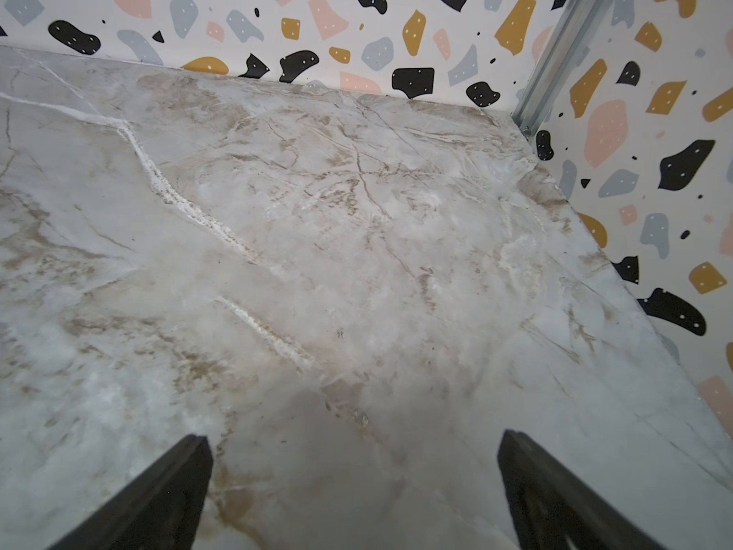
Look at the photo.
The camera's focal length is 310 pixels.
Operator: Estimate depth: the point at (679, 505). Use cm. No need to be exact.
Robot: About 16 centimetres.
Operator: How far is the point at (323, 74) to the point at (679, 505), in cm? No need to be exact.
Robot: About 47 centimetres.
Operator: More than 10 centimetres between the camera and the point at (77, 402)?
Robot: Yes.
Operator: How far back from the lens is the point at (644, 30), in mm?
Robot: About 310 millimetres.
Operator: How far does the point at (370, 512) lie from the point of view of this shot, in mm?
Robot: About 134 millimetres.
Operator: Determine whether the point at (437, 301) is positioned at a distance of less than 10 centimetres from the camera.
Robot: No.
